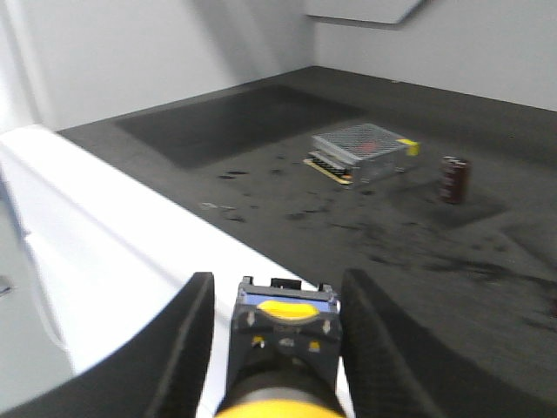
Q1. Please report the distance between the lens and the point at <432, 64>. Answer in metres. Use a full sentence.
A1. In camera coordinates, the point at <432, 64> has a depth of 0.975 m.

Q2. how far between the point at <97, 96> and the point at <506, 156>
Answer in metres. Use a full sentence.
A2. The straight-line distance between the point at <97, 96> and the point at <506, 156> is 0.689 m.

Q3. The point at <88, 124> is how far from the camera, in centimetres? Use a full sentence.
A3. The camera is separated from the point at <88, 124> by 77.2 cm.

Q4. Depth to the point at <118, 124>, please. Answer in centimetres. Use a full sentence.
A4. Relative to the camera, the point at <118, 124> sits at a depth of 77.7 cm.

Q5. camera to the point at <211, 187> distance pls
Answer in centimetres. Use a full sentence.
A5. The range from the camera to the point at <211, 187> is 56.8 cm.

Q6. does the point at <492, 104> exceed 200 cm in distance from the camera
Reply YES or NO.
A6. NO.

